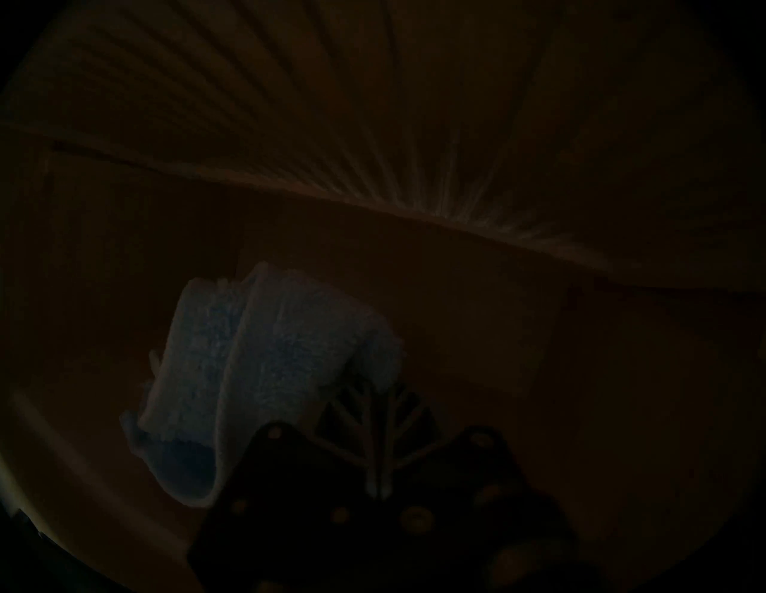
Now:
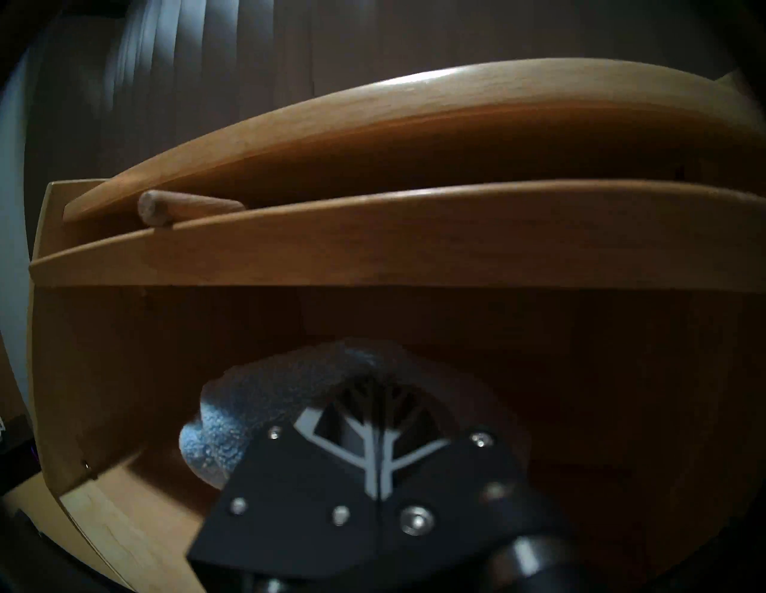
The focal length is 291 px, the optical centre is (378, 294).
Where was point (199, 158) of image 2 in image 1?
moved
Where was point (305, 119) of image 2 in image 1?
moved
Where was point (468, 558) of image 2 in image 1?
on the gripper
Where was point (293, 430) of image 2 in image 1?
on the gripper
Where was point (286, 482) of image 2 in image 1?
on the gripper
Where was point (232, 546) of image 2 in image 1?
on the gripper
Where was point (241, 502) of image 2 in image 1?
on the gripper
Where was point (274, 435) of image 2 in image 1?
on the gripper
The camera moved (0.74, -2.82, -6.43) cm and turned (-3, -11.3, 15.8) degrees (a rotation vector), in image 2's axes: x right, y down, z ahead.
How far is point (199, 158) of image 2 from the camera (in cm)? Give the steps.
Same point in image 1: it moved, so can't triangulate
Depth ~ 10.0 cm
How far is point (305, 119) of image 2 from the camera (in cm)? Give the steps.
Same point in image 1: it moved, so can't triangulate
Depth ~ 8.3 cm
